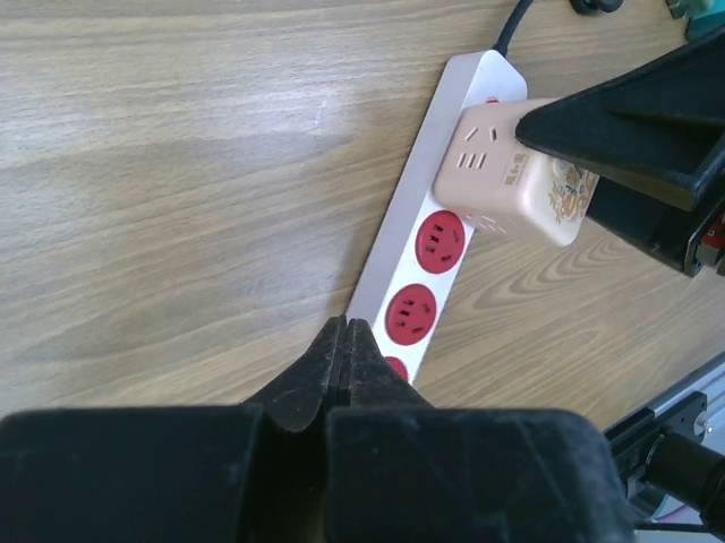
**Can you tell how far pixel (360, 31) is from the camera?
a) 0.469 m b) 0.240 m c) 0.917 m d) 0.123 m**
b

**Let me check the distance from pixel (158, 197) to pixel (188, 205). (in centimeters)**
1.4 cm

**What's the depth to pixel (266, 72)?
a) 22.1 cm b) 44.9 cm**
a

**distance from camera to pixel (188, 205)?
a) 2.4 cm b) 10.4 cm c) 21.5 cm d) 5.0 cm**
c

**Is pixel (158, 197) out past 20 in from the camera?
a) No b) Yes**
a

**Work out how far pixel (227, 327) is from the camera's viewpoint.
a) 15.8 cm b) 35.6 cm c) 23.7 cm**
c

